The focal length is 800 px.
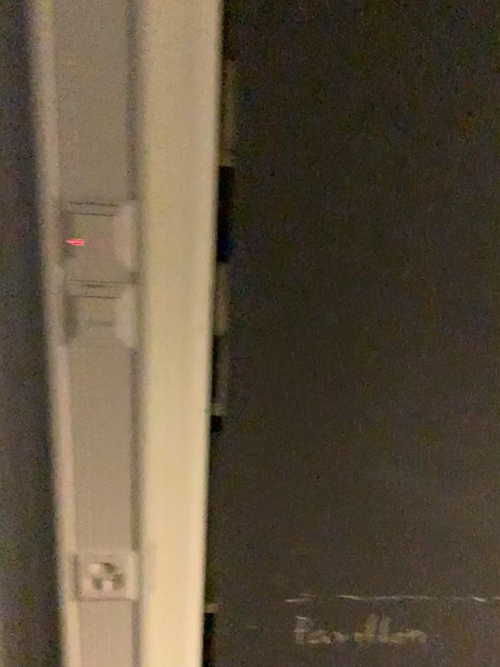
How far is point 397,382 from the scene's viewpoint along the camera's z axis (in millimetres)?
1241

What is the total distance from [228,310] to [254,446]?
236mm

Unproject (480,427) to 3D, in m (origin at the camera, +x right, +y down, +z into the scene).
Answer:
(0.37, 0.15, 1.29)

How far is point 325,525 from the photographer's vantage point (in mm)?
1338

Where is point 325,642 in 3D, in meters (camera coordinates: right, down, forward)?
(0.14, 0.55, 1.44)

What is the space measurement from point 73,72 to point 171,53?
0.12 meters

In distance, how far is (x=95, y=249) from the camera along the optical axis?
3.25 feet

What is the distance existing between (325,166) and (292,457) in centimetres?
46

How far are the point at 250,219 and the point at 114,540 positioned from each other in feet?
1.61

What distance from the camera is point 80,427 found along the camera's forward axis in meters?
1.08

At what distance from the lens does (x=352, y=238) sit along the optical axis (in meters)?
1.14

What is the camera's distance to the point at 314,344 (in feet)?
3.95

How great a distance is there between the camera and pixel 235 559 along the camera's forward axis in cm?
135

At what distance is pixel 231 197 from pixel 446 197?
1.00 ft

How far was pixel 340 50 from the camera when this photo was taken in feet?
3.42

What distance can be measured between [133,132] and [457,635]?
1.07m

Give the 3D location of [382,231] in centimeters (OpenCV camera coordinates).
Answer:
(19, -15, 114)

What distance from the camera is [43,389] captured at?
1094 mm
